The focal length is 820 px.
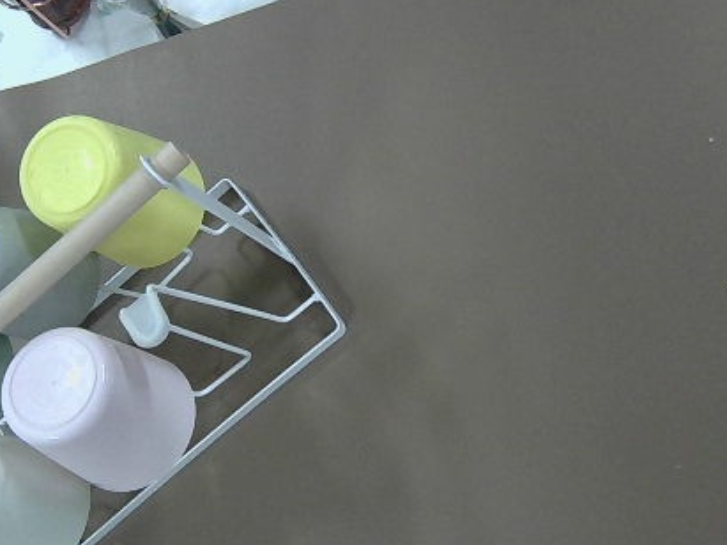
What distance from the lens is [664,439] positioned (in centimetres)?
45.3

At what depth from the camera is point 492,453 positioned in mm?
473

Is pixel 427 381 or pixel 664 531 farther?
pixel 427 381

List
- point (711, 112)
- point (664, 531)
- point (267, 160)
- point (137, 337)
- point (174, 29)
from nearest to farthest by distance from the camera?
point (137, 337), point (664, 531), point (711, 112), point (267, 160), point (174, 29)

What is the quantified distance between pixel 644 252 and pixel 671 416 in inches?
3.68

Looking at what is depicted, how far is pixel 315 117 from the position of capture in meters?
0.55

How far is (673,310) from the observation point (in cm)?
46.6

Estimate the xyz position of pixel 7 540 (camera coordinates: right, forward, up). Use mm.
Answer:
(-173, 394, -131)

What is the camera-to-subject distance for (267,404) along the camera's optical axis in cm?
51.3

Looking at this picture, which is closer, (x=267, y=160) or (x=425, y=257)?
(x=425, y=257)

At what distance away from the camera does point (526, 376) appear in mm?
478

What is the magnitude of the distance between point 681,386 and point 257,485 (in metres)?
0.25

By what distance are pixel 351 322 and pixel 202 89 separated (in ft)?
0.65

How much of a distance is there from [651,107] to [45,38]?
0.52 m

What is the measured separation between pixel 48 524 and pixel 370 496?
0.589 feet

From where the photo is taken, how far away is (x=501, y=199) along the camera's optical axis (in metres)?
0.50

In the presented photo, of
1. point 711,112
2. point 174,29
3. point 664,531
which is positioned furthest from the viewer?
point 174,29

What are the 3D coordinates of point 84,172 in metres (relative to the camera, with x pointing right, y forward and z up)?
(-0.133, 0.389, 0.048)

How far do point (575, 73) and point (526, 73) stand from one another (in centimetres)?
3.0

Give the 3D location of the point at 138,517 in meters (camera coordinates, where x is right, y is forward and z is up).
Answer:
(-0.143, 0.518, -0.156)

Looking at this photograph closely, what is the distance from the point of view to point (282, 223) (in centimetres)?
53.6

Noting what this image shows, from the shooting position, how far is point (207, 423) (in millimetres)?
519

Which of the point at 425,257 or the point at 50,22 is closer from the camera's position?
the point at 425,257
